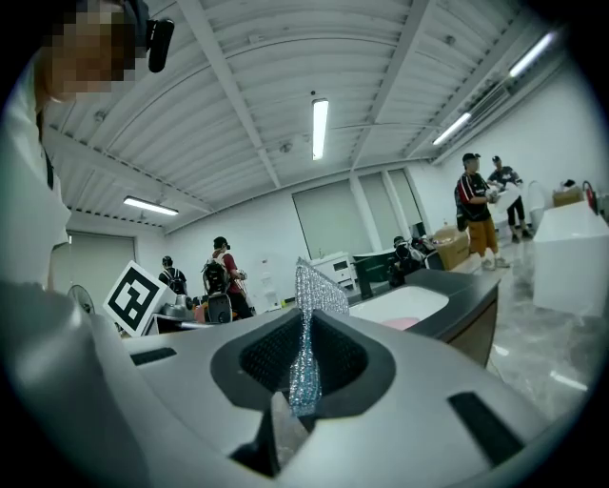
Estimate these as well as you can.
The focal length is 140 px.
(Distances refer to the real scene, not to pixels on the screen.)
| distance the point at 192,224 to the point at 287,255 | 9.2 ft |
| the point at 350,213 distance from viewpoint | 11.2 ft |
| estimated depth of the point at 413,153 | 10.2 ft |
